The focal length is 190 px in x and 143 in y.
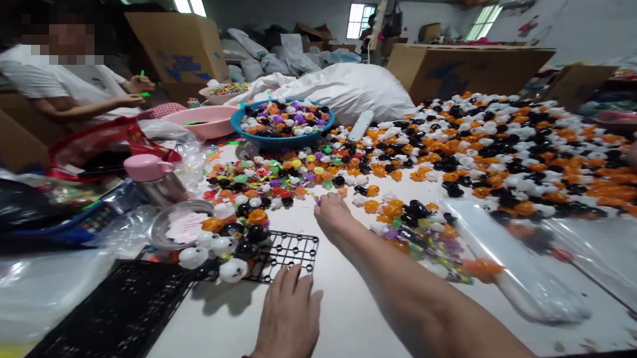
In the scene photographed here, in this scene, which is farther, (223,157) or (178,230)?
(223,157)

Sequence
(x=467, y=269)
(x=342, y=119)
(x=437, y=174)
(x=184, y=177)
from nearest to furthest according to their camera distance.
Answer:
(x=467, y=269), (x=184, y=177), (x=437, y=174), (x=342, y=119)

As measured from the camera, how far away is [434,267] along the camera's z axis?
0.40 m

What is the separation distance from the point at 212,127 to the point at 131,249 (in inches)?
23.78

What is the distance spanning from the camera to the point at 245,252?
326 millimetres

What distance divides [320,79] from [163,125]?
0.88 meters

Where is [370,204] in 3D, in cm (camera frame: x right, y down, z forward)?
(14.1, 9.2, 53.8)

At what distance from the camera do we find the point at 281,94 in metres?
0.88

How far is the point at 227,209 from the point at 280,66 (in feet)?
11.04

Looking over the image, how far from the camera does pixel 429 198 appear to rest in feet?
1.95

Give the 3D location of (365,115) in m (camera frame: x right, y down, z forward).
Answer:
(0.198, -0.358, 0.792)

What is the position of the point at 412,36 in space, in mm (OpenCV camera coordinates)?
(2837, -5678, 5335)

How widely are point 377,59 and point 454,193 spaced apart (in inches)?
80.06

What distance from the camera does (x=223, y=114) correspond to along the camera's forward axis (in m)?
0.94

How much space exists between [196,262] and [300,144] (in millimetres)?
522

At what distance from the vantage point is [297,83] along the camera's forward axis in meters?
1.12

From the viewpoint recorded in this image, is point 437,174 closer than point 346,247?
No

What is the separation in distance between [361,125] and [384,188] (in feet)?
1.22

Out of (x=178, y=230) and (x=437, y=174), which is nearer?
(x=178, y=230)

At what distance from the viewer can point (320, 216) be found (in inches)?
18.73

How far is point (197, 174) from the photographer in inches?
23.67

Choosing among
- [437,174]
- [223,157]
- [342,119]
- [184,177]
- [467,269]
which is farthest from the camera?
[342,119]

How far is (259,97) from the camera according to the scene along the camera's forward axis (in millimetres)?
1205
